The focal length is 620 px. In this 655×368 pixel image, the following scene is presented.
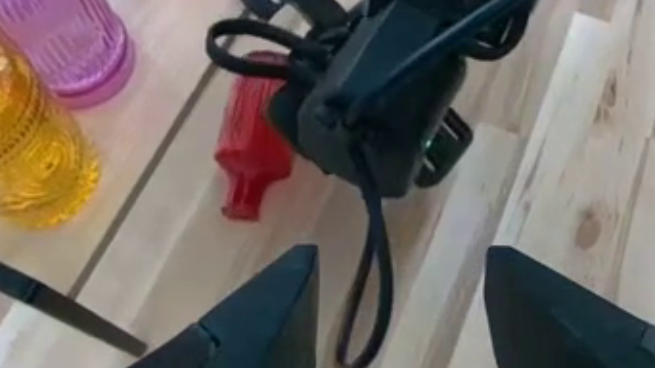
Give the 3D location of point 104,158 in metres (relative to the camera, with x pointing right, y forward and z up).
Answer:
(-0.124, 0.351, 0.015)

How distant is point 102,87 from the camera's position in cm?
35.5

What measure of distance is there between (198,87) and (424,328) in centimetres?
23.5

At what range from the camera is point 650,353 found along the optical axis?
6.7 cm

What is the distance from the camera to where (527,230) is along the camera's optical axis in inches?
18.82

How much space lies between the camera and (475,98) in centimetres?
52.4

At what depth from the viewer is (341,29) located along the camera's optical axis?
35.3 centimetres

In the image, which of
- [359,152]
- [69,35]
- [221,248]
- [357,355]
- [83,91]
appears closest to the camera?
[359,152]

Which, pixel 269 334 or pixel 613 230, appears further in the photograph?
pixel 613 230

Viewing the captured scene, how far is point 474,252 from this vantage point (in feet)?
1.551

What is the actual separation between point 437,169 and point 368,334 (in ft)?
0.447

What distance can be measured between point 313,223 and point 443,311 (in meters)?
0.119

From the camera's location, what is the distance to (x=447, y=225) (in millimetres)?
482

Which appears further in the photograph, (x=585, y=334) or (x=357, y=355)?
(x=357, y=355)

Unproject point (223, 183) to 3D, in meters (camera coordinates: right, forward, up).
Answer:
(-0.083, 0.501, 0.001)

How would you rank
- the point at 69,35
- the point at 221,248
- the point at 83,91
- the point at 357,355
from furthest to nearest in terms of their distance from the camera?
the point at 221,248, the point at 357,355, the point at 83,91, the point at 69,35

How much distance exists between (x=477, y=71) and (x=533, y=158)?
0.301ft

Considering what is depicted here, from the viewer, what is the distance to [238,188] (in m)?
0.473

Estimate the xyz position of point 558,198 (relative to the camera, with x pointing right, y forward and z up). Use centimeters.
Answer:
(18.4, 48.7, -1.1)

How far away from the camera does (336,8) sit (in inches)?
15.26

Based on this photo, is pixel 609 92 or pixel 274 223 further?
pixel 609 92

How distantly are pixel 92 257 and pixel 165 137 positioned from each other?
7.7cm

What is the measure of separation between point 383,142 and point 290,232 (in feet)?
0.765
